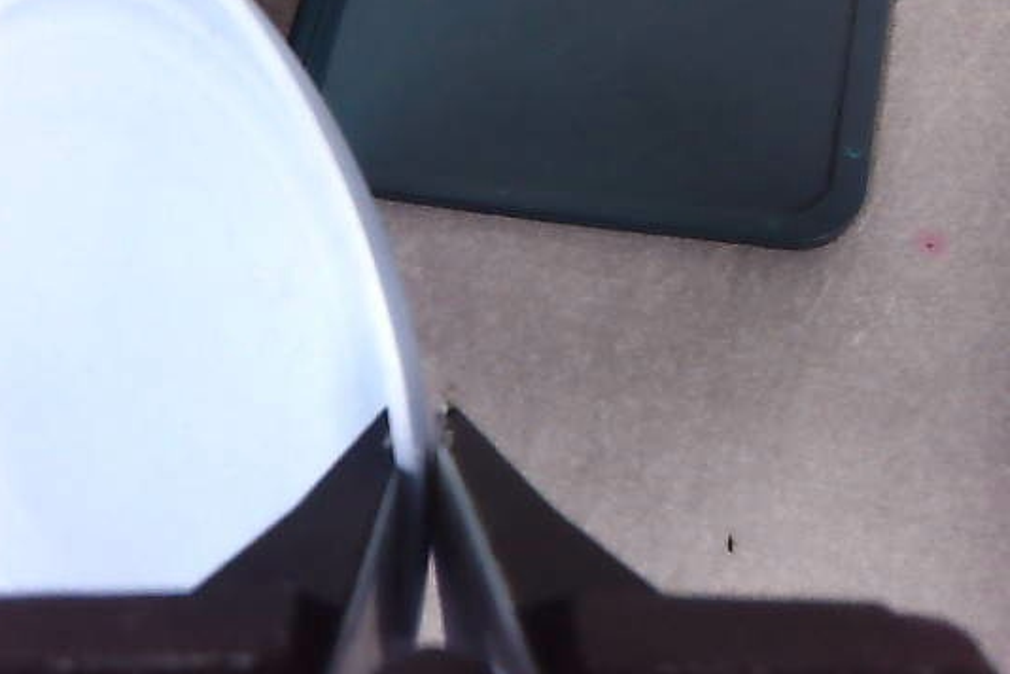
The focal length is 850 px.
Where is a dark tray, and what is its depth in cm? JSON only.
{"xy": [628, 59], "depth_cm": 37.6}
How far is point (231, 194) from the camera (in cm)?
15.8
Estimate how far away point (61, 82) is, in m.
0.174
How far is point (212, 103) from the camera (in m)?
0.155
